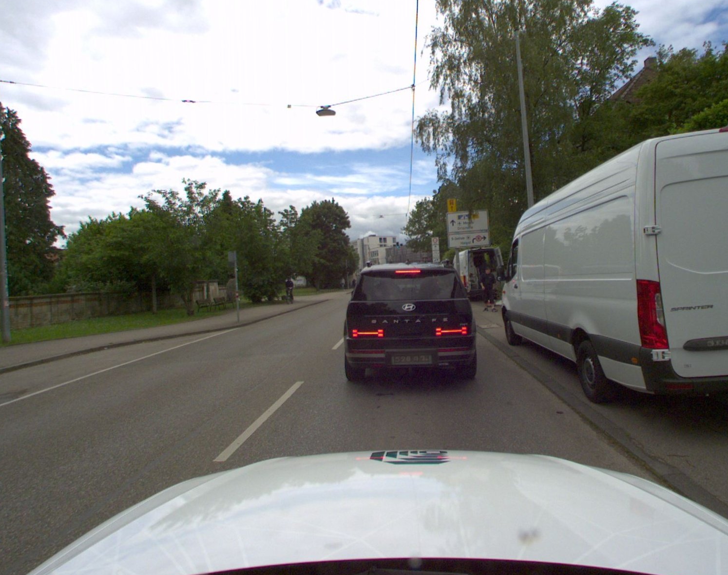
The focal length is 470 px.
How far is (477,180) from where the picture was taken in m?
21.8

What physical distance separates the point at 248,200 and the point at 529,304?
1068 inches

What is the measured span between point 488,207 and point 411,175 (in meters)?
5.36

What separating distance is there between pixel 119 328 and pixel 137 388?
1282 cm

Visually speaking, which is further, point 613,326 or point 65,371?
point 65,371

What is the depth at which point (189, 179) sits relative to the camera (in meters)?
22.7

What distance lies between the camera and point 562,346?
608 cm

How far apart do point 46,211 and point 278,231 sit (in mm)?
31205

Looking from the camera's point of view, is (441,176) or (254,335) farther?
(441,176)

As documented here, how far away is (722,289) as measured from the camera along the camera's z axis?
3.67 metres

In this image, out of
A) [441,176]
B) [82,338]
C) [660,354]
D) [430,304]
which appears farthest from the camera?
[441,176]

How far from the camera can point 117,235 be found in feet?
87.9

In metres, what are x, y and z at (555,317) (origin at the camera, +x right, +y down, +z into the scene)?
(2.60, 0.39, 6.17)

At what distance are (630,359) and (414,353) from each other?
8.78 feet

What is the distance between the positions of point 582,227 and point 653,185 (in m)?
1.29

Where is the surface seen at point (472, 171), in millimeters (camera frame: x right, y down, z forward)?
(5050, -5244, 21135)

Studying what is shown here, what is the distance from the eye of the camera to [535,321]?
279 inches

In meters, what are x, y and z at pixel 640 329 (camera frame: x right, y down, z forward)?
(2.41, 0.36, 3.92)

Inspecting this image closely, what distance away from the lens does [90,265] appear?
28937 mm

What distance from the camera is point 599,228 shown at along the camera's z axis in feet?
15.3

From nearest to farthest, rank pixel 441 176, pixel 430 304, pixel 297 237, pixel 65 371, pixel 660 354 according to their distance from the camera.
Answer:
pixel 660 354 → pixel 430 304 → pixel 65 371 → pixel 441 176 → pixel 297 237

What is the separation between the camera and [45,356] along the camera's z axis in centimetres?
1258

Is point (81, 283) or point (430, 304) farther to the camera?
point (81, 283)
